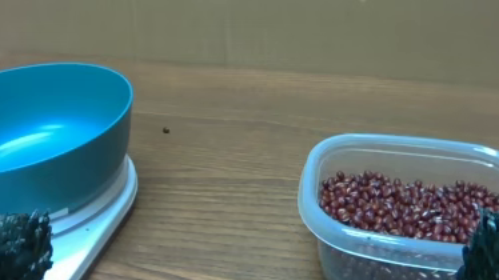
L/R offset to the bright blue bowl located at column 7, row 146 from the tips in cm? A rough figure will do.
23cm left

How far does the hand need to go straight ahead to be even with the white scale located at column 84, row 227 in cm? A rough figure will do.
about 17cm

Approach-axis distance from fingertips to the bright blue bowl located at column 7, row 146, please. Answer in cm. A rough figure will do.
about 25cm

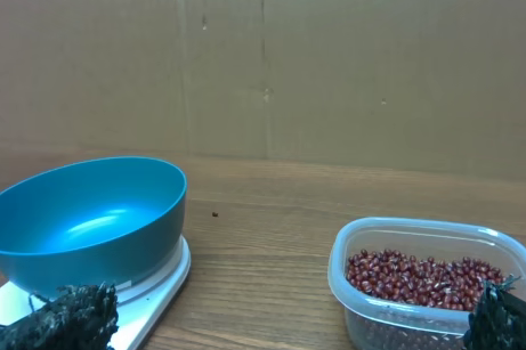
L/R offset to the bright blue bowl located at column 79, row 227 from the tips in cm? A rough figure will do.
23cm left

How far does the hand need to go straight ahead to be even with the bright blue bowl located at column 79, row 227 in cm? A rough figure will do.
about 25cm

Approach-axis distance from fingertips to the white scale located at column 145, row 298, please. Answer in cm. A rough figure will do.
about 17cm

